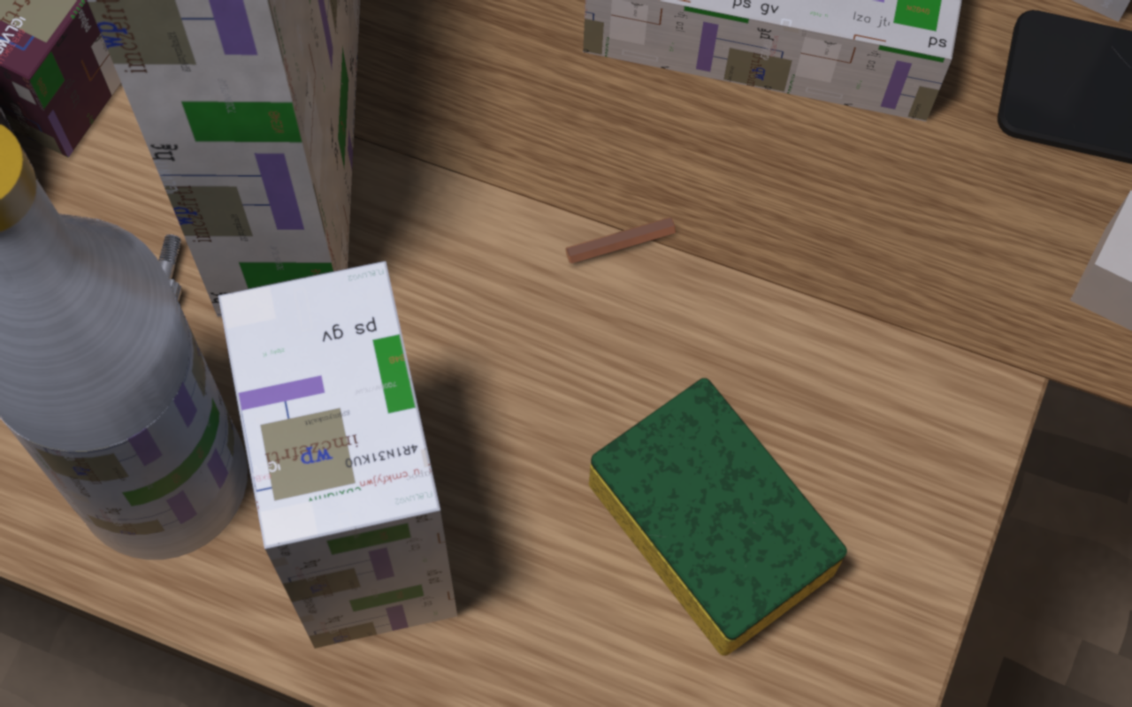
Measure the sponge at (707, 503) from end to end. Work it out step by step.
True size ≈ 10.0 cm
Endpoints: (642, 420), (789, 608)
Size in the image = √((789 - 642)² + (608 - 420)²) = 239 px
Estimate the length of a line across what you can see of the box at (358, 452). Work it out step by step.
True size ≈ 6.1 cm
Endpoints: (251, 475), (423, 439)
Size in the image = √((423 - 251)² + (475 - 439)²) = 176 px
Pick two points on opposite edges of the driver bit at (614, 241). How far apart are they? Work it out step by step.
True size ≈ 5.2 cm
Endpoints: (567, 255), (674, 224)
Size in the image = √((674 - 567)² + (255 - 224)²) = 111 px
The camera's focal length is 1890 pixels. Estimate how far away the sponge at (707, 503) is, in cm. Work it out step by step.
Depth = focal length · true size / size in the image = 1890 · 10.0 / 239 = 79.1 cm
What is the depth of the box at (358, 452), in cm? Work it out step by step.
Depth = focal length · true size / size in the image = 1890 · 6.1 / 176 = 65.5 cm
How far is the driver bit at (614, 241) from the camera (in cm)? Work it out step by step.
Depth = focal length · true size / size in the image = 1890 · 5.2 / 111 = 88.5 cm
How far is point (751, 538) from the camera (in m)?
0.784
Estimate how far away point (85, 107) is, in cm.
87.4
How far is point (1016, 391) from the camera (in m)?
0.850
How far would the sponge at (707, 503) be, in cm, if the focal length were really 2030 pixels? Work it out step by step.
Depth = focal length · true size / size in the image = 2030 · 10.0 / 239 = 84.9 cm
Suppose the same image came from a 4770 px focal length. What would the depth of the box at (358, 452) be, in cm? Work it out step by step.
Depth = focal length · true size / size in the image = 4770 · 6.1 / 176 = 165.3 cm
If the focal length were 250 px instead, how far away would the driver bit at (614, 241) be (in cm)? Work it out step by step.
Depth = focal length · true size / size in the image = 250 · 5.2 / 111 = 11.7 cm
